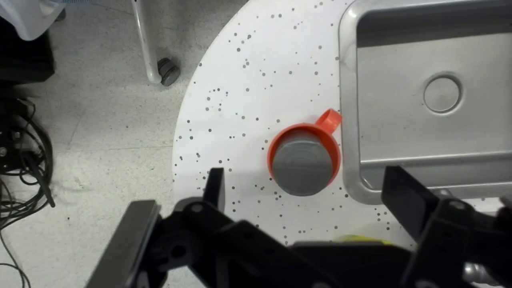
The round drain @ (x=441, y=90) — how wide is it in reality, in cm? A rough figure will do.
4 centimeters
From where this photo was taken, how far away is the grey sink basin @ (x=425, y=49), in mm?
309 millimeters
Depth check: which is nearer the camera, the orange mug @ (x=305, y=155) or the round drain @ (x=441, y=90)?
the orange mug
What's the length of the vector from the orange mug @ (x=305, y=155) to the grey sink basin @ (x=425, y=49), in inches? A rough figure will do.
8 inches
